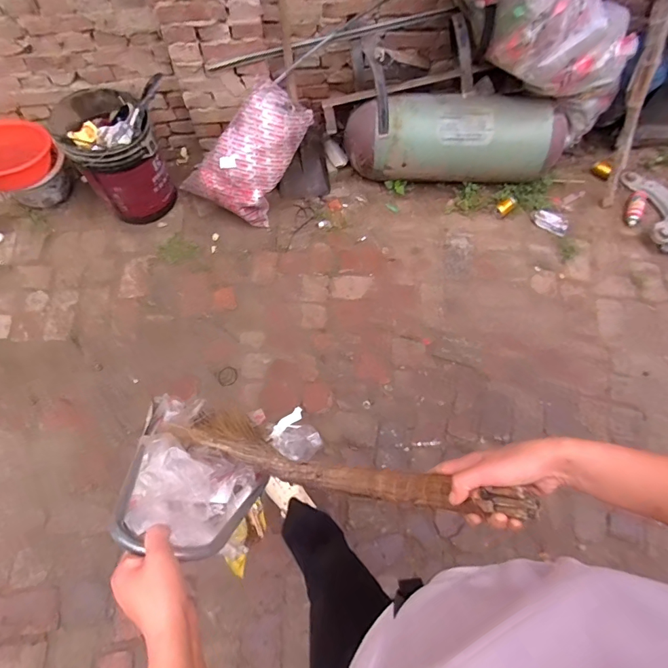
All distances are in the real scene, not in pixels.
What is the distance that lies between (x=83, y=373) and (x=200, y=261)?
0.61 m

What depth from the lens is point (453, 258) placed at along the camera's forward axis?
5.725 ft

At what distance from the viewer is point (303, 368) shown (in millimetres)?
1567

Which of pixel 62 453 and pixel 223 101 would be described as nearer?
pixel 62 453

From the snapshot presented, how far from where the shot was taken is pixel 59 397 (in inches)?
60.00

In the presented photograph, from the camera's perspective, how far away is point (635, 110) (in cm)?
161.9

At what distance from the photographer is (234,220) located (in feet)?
5.87

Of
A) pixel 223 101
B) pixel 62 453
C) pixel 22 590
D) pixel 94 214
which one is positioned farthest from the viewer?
pixel 94 214

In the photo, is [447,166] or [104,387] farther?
[447,166]

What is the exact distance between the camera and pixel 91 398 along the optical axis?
1.53m

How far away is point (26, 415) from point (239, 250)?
3.242ft

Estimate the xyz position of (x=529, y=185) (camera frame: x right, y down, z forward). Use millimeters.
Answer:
(853, -646, 1807)

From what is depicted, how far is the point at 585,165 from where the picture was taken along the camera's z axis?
1.85 meters

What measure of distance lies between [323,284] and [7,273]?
126.9 centimetres

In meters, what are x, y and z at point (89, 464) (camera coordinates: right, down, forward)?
(-0.846, 0.453, 1.437)

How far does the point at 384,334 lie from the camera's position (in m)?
1.65

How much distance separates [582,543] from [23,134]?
2.38 m

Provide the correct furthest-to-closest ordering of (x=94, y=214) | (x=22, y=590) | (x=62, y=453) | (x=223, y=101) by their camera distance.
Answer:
(x=94, y=214) > (x=223, y=101) > (x=62, y=453) > (x=22, y=590)

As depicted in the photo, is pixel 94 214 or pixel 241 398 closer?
pixel 241 398

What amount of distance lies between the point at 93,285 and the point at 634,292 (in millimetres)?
2214

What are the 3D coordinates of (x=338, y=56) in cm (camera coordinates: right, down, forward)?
(1.7, -108.5, 162.2)

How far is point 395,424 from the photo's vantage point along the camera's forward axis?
149.2 cm

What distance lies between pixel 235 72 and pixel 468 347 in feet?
4.42
